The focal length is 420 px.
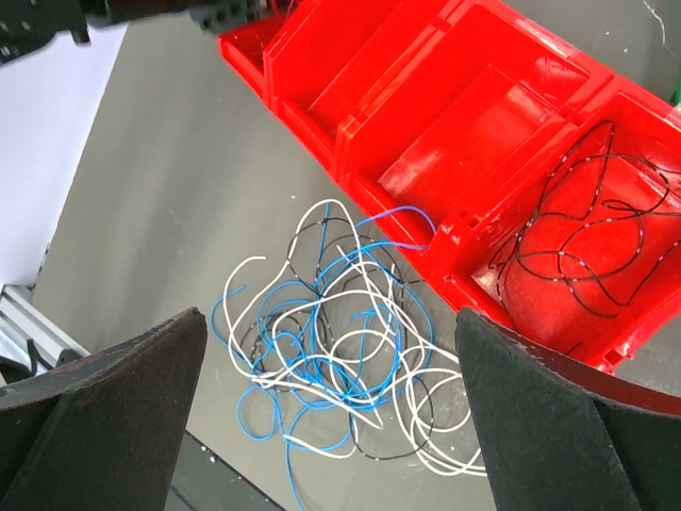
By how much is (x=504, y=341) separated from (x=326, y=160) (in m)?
0.30

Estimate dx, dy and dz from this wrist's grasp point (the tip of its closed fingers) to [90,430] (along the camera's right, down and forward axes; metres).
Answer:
(-0.044, 0.012, -0.071)

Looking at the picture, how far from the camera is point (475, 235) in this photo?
27.9cm

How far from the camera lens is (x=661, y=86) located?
306 millimetres

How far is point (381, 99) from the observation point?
12.59 inches

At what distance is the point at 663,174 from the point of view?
0.28 m

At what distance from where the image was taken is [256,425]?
424 millimetres

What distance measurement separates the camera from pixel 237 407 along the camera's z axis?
0.44m

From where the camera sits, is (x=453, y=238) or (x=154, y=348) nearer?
(x=154, y=348)

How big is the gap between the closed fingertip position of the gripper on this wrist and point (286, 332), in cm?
28.3

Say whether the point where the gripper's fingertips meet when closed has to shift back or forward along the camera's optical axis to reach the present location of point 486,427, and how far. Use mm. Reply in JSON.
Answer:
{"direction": "back", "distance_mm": 30}

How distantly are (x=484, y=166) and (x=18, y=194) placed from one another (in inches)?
27.48

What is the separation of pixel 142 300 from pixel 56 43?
43.1cm

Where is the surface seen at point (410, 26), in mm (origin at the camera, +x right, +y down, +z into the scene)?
(68, -227, 404)

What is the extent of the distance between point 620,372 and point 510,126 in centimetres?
20.9

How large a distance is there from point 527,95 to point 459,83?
0.06 metres

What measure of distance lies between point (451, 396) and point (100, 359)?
303 millimetres

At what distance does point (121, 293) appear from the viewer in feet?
1.79

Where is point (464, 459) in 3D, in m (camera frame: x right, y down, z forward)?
(0.100, 0.161, 0.332)

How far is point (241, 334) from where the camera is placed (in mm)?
449

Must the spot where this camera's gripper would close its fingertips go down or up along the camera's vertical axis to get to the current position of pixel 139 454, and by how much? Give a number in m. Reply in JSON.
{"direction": "down", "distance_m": 0.026}

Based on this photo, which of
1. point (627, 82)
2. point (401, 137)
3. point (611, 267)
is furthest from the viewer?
point (401, 137)

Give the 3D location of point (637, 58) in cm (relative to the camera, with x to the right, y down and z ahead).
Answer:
(22.9, -15.5, 31.7)

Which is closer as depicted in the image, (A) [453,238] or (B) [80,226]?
(A) [453,238]

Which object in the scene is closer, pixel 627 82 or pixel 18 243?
pixel 627 82

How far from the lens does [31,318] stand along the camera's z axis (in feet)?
2.07

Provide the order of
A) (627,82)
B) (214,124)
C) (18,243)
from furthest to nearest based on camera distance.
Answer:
(18,243) → (214,124) → (627,82)
